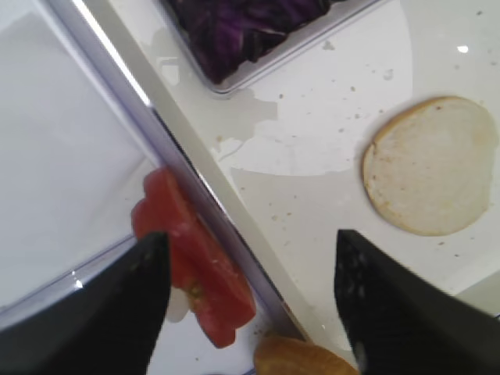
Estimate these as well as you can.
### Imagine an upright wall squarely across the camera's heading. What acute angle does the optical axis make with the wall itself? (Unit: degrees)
22

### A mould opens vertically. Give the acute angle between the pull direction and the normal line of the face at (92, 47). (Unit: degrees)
1

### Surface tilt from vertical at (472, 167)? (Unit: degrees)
84

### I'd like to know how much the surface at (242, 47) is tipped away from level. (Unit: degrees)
41

